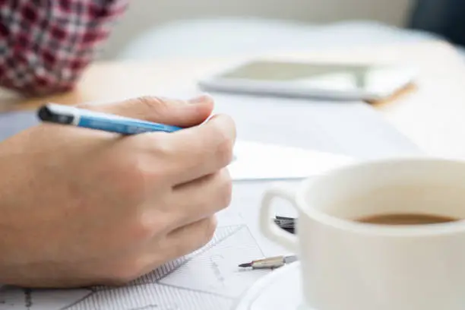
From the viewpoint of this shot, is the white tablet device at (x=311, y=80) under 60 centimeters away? no
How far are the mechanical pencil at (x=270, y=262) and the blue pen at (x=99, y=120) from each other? 13.7 centimeters
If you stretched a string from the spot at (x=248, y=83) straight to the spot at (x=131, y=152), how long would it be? 48.1 centimeters
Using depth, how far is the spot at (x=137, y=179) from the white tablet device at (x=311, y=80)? 50.3 centimeters
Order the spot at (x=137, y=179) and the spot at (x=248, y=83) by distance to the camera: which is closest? the spot at (x=137, y=179)
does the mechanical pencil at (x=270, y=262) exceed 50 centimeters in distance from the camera yes
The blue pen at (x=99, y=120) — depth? 56.0 centimeters
